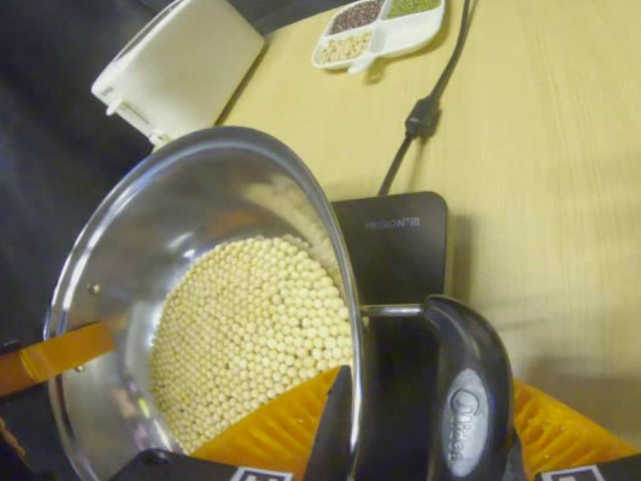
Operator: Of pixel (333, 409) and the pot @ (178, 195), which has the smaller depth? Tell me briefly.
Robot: Pixel (333, 409) and the pot @ (178, 195) differ in depth, and the closer of them is pixel (333, 409).
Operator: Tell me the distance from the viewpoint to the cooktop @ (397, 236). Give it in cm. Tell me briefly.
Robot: Along the camera's viewing axis, the cooktop @ (397, 236) is 20cm out.
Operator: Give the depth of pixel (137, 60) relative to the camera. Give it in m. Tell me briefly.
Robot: Measured from the camera, pixel (137, 60) is 0.38m away.
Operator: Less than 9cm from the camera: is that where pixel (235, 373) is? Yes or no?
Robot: No
